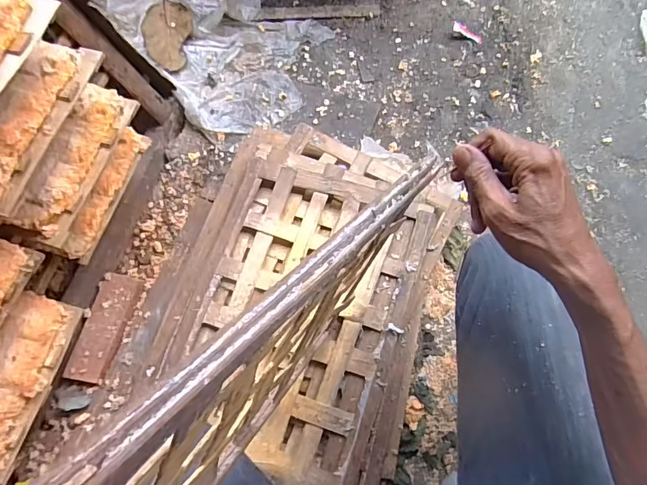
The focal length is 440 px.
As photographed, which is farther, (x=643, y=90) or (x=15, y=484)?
(x=643, y=90)

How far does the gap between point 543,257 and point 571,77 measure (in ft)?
2.52

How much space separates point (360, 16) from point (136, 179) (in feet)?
1.86

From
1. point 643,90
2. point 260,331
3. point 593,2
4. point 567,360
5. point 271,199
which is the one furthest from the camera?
point 593,2

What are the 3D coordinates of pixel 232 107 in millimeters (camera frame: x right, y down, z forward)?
(-171, -264, 882)

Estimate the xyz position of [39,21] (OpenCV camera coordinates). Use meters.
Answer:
(-0.303, -0.242, 0.524)

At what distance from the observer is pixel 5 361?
25.41 inches

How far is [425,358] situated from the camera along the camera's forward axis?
733 mm

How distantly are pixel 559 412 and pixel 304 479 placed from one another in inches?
15.10

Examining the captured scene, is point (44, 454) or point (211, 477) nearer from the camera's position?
point (211, 477)

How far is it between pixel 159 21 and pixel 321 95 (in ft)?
1.18

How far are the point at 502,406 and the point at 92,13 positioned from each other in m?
0.71

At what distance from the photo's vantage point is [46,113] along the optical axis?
1.872ft

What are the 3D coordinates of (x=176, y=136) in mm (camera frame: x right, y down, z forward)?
(-269, -200, 872)

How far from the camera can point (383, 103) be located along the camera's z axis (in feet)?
2.86

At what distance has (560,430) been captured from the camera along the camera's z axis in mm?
400

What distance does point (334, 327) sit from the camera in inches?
26.80

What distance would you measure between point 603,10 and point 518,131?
1.313ft

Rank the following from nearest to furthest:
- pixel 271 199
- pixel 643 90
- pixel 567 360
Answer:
pixel 567 360
pixel 271 199
pixel 643 90

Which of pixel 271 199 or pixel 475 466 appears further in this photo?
pixel 271 199

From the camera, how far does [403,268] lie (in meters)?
0.69

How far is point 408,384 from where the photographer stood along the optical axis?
709mm

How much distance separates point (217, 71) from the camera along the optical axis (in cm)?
90.3
